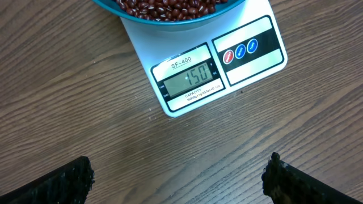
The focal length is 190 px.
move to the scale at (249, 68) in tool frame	right 7.6 cm / up 1.6 cm / forward 13.2 cm
